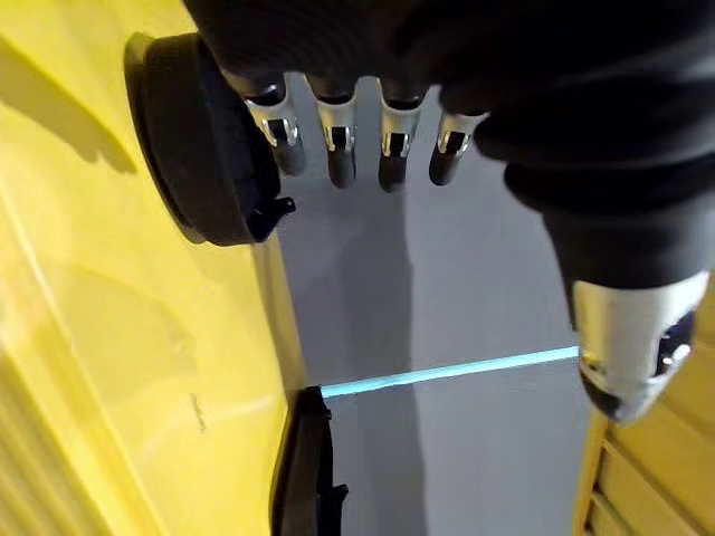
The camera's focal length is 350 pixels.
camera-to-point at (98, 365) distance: 12.3 centimetres.
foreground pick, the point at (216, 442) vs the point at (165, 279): The point at (165, 279).
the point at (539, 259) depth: 83.5 centimetres.
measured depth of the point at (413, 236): 78.0 centimetres.
